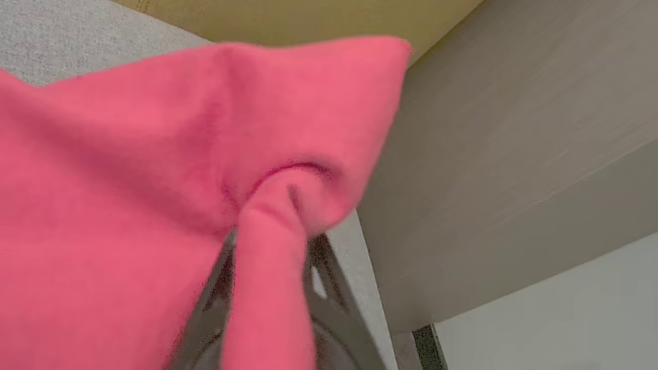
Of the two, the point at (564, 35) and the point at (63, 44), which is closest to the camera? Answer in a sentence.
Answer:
In this photo, of the point at (564, 35) and the point at (63, 44), the one closer to the camera is the point at (63, 44).
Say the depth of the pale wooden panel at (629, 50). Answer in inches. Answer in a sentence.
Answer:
The z-distance from the camera to the pale wooden panel at (629, 50) is 15.4 inches.
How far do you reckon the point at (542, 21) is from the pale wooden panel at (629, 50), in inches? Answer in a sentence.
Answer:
A string stretched from the point at (542, 21) to the pale wooden panel at (629, 50) would measure 3.0 inches.
